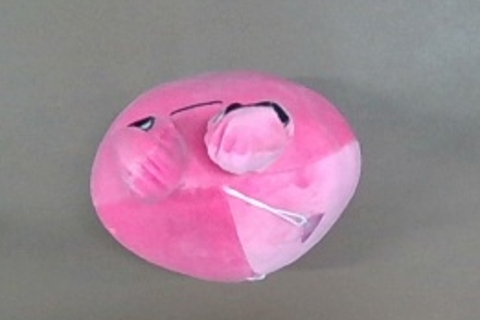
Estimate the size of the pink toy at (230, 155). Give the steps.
Actual span ≈ 14.8 cm
Edge pixels: (191, 274), (259, 72)
Span in the image = √((259 - 191)² + (274 - 72)²) = 213 px
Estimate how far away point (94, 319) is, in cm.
61.4
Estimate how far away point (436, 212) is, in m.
0.59
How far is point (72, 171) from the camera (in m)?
0.59
